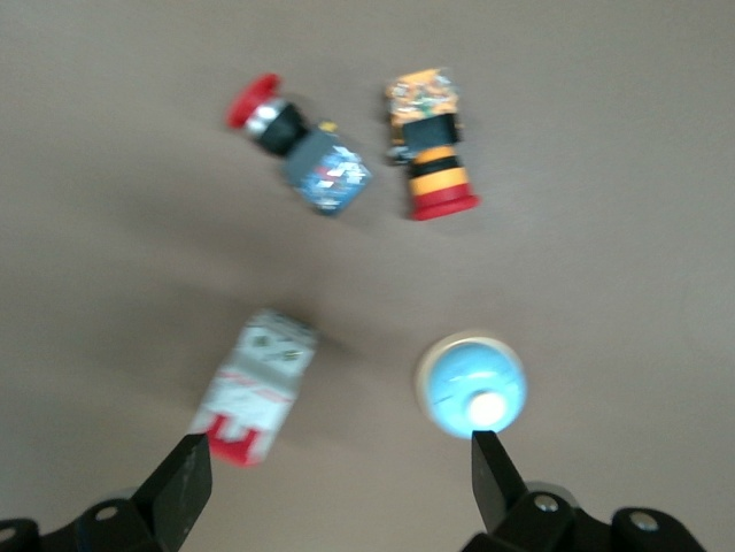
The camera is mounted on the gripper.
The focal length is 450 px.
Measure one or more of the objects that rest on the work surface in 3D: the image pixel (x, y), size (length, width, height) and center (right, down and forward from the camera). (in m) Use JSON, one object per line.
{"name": "orange and black toy", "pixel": [423, 105], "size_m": [0.076, 0.038, 0.033], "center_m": [0.033, -0.072, 0.248]}

